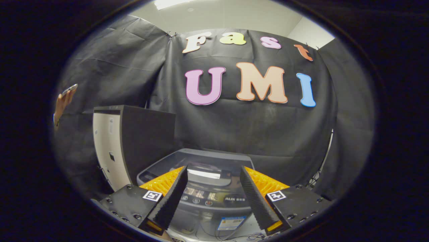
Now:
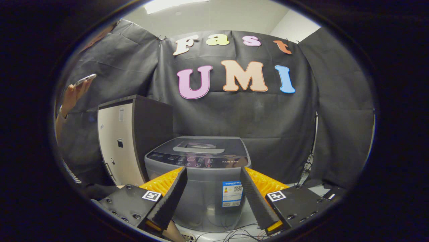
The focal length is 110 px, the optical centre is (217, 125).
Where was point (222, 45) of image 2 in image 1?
[237, 45]
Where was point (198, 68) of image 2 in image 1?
[209, 70]
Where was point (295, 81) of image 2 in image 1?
[316, 94]
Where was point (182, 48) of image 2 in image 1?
[193, 46]
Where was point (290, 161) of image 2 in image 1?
[297, 180]
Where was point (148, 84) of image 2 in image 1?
[153, 83]
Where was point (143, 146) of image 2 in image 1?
[135, 164]
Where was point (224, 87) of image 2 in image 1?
[238, 95]
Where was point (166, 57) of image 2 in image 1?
[174, 55]
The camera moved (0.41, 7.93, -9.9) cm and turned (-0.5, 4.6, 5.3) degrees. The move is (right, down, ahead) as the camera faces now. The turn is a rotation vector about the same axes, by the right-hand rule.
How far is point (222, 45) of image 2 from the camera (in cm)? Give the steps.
In image 1: (237, 45)
Lens distortion: too large to triangulate
Depth: about 70.9 cm
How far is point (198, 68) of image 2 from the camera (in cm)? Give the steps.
In image 1: (209, 70)
Lens distortion: too large to triangulate
Depth: about 73.1 cm
